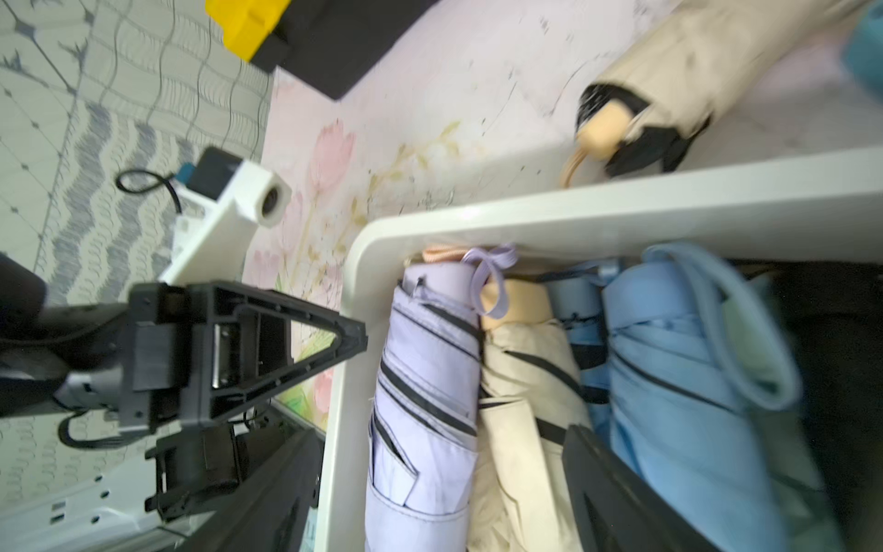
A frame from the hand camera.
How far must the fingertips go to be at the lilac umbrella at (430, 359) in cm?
From the end effector fingertips to the lilac umbrella at (430, 359) it is 7 cm.

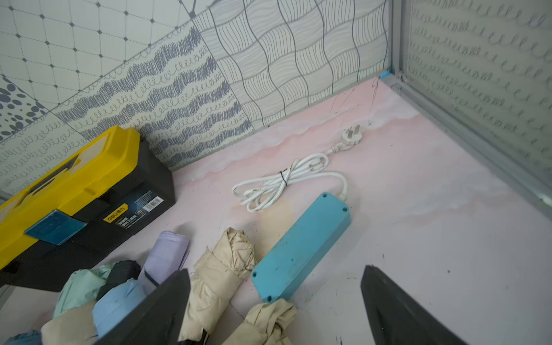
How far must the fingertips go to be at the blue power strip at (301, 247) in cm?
From the end effector fingertips to the blue power strip at (301, 247) it is 17 cm.

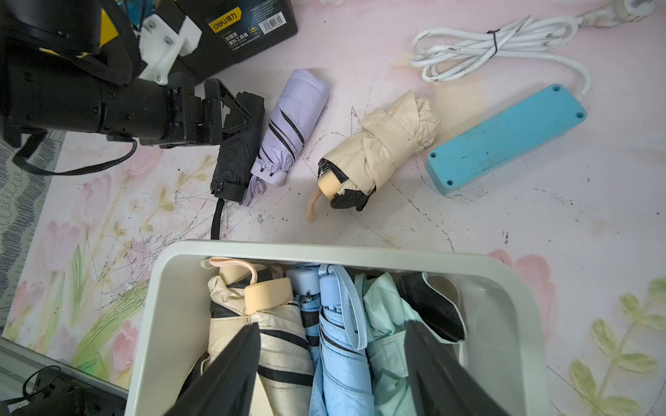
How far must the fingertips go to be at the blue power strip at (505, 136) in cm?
From the end effector fingertips to the blue power strip at (505, 136) it is 28 cm.

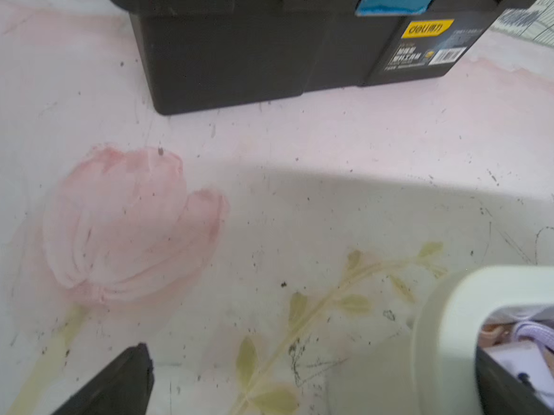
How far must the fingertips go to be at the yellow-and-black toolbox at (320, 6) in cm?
From the end effector fingertips to the yellow-and-black toolbox at (320, 6) it is 19 cm.

